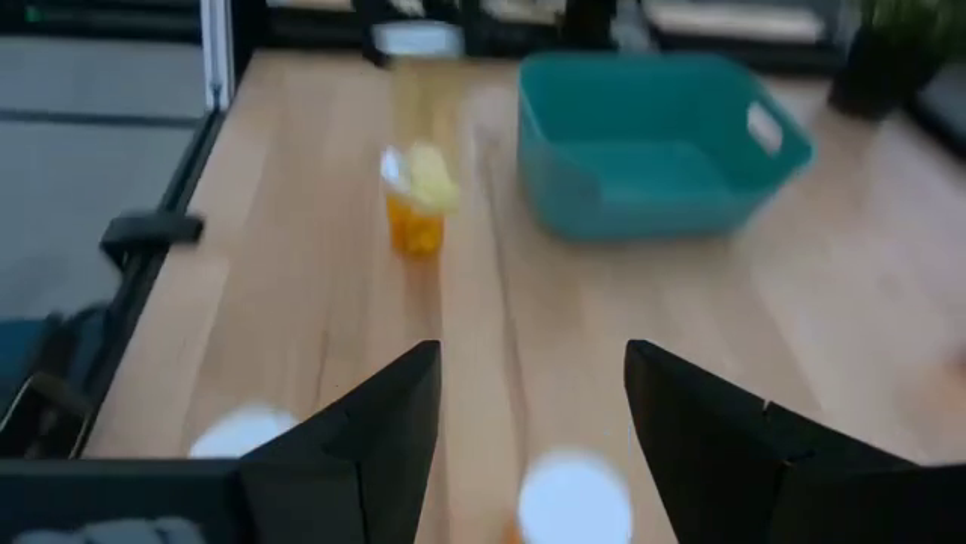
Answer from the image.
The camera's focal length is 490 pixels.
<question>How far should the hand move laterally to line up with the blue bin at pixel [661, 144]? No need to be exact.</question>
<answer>right by 153 mm</answer>
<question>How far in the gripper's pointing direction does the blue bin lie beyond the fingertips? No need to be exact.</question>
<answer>approximately 374 mm</answer>
